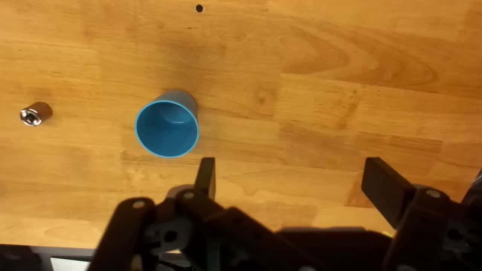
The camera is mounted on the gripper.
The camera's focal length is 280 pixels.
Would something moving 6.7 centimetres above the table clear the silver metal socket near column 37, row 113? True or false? true
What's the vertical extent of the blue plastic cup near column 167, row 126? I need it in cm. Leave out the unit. 8
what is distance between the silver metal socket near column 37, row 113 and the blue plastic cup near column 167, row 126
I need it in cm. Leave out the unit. 17
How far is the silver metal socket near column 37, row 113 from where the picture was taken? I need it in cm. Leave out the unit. 38
